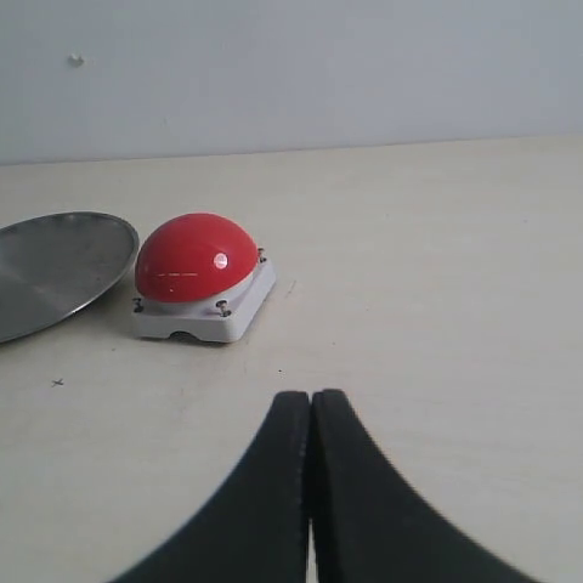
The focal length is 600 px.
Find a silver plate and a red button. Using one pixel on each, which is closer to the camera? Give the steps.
Silver plate: at (10, 284), depth ≈ 55.1 cm
Red button: at (199, 254), depth ≈ 40.3 cm
Depths: 40.3 < 55.1
Closer: red button
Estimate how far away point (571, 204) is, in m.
0.517
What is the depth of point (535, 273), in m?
0.441
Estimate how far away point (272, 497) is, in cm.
7.8
